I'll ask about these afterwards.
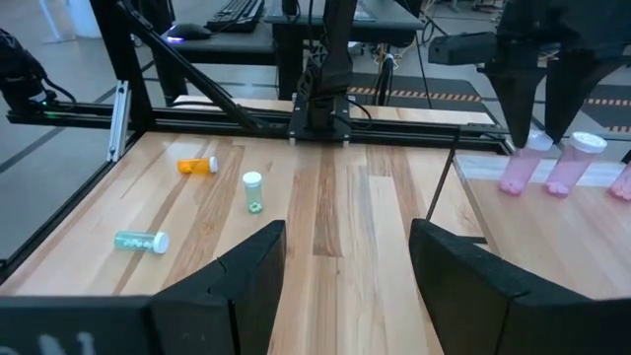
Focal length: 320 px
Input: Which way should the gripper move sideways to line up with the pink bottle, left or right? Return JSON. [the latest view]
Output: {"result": "right"}
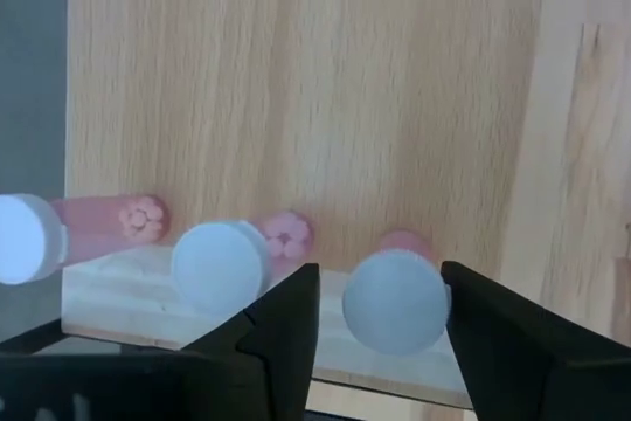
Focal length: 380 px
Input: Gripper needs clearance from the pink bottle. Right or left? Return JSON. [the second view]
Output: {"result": "right"}
